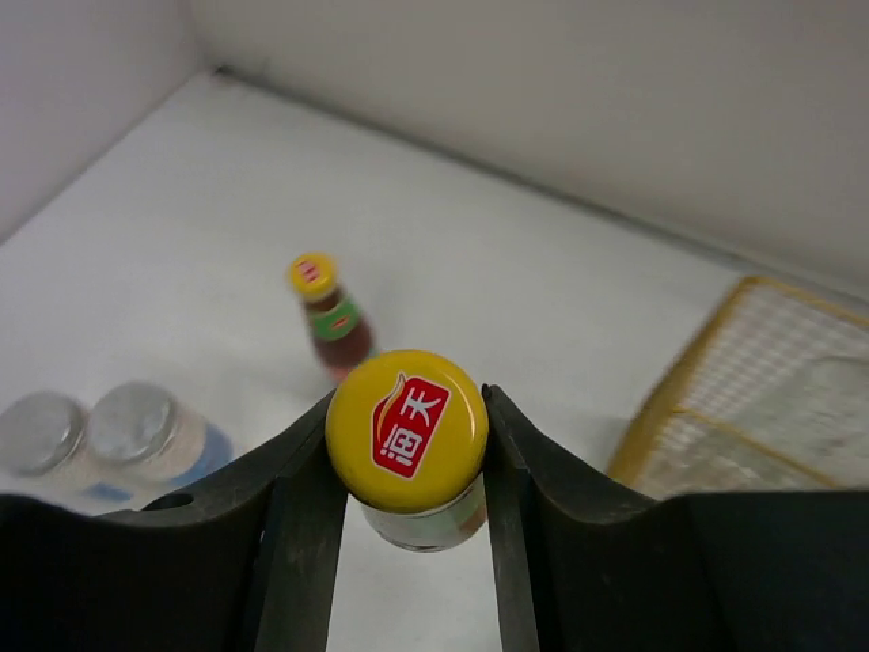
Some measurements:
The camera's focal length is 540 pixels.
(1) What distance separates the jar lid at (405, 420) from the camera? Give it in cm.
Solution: 10.8 cm
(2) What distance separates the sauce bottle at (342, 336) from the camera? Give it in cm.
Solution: 41.1 cm
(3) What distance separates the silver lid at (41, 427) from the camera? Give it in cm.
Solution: 36.7 cm
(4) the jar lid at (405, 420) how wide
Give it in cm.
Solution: 3.2 cm
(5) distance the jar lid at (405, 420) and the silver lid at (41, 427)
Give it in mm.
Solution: 376 mm
